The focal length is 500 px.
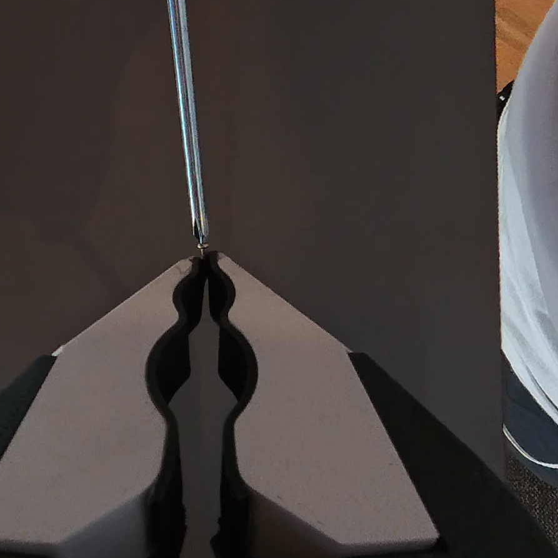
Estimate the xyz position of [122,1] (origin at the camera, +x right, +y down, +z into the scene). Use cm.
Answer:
(-6.7, -11.4, 20.7)

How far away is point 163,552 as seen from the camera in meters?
0.155

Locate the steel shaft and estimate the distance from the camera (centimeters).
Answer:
(185, 95), 12.7 centimeters

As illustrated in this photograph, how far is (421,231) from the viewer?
0.547ft

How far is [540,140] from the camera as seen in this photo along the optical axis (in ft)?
0.745

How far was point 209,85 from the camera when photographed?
191mm

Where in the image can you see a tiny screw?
(202, 245)

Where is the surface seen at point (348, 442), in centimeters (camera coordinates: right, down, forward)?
(1.0, 2.6, 7.9)

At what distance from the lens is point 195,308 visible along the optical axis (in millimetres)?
125

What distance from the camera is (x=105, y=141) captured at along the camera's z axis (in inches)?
7.63

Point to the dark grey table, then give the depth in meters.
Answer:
(324, 30), 0.188 meters

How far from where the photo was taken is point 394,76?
17.9 centimetres

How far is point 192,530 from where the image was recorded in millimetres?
156
